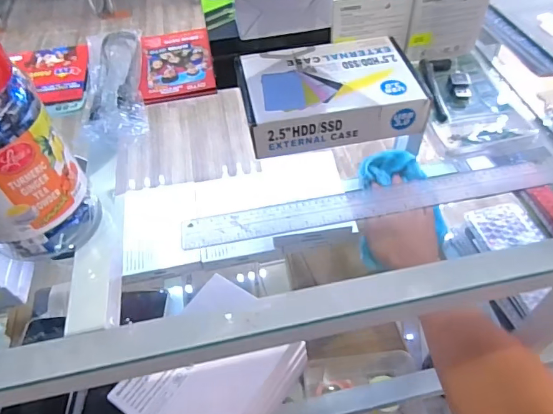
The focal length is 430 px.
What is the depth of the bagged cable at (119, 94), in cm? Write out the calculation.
Edges: (108, 33), (118, 144)
Real span ≈ 10.7 cm
Span in the image = √((118 - 108)² + (144 - 33)²) = 111 px
Depth = focal length · real span / span in the image = 430 · 10.7 / 111 = 41.5 cm
